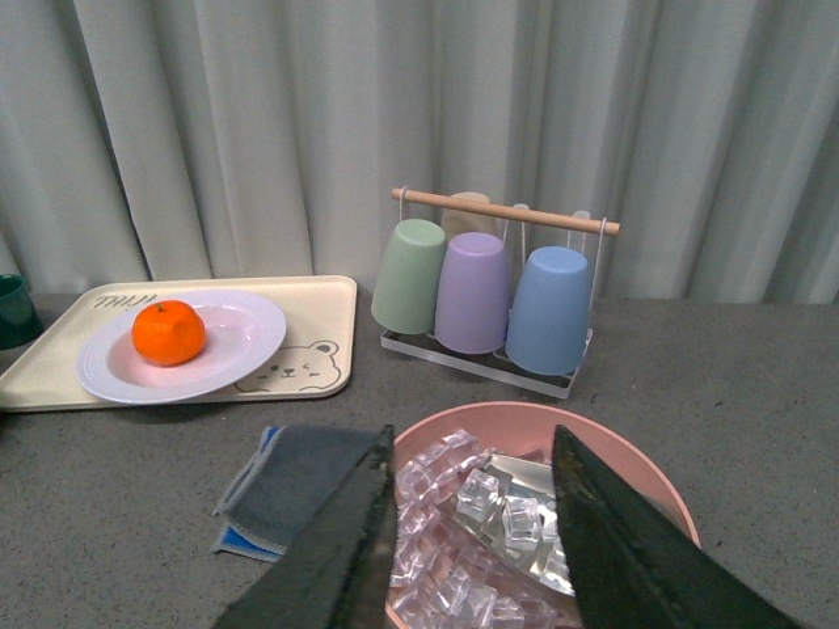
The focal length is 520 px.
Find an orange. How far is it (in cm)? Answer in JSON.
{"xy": [167, 330], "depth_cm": 56.9}
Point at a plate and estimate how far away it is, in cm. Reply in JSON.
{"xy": [243, 321], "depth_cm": 66.7}
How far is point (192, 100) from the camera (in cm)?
63.2
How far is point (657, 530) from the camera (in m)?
0.07
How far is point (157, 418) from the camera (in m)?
0.54
